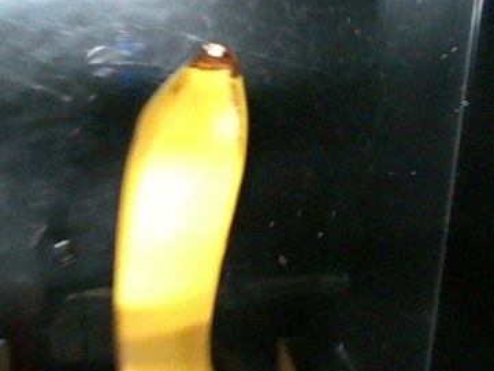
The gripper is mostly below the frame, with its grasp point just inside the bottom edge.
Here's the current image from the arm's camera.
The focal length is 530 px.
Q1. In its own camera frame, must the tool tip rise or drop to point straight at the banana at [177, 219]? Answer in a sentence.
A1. In the gripper's camera frame, the direction toward the banana at [177, 219] is up.

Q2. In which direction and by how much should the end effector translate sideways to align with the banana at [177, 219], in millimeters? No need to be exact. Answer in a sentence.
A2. The TCP must translate sideways to align with the banana at [177, 219], by 10 millimeters right.

